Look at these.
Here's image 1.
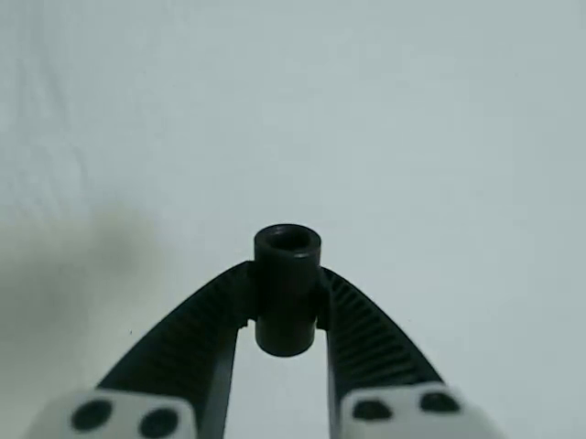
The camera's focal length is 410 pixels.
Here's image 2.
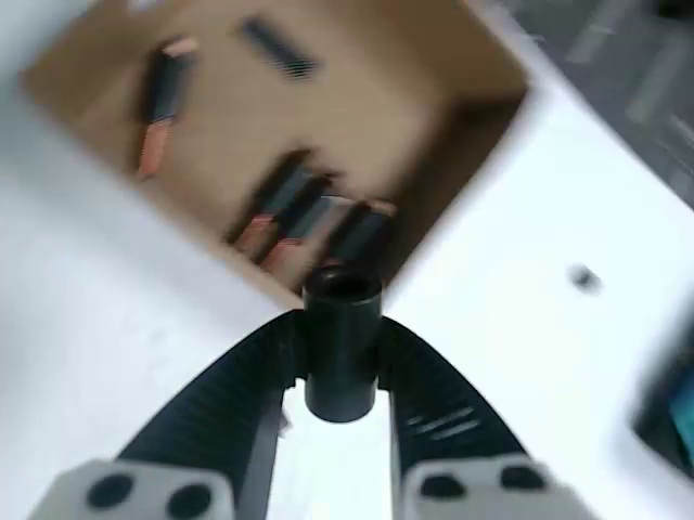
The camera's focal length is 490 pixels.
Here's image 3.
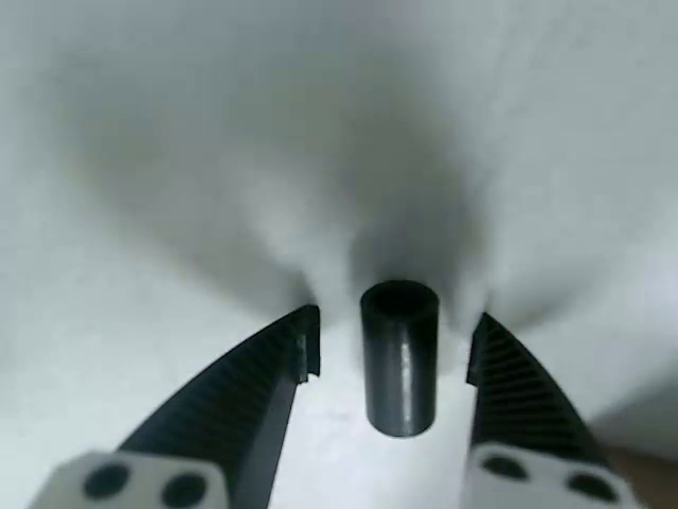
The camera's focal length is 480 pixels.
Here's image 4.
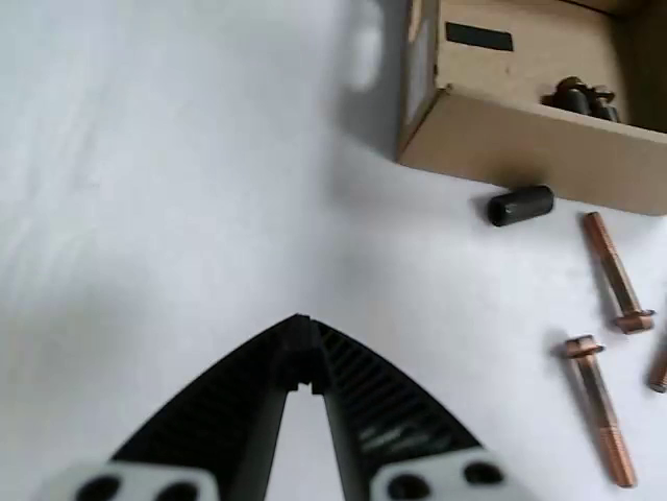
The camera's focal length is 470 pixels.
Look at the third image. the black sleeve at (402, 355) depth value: 108 millimeters
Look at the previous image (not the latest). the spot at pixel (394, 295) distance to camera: 111 millimeters
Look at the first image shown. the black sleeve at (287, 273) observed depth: 119 millimeters
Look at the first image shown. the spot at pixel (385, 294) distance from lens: 219 millimeters
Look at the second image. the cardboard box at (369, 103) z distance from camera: 303 millimeters
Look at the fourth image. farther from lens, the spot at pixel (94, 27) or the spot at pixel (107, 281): the spot at pixel (94, 27)
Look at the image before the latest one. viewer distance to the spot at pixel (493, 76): 93 millimeters
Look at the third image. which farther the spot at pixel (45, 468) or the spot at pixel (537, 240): the spot at pixel (45, 468)
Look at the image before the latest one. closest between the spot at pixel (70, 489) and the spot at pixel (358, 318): the spot at pixel (70, 489)
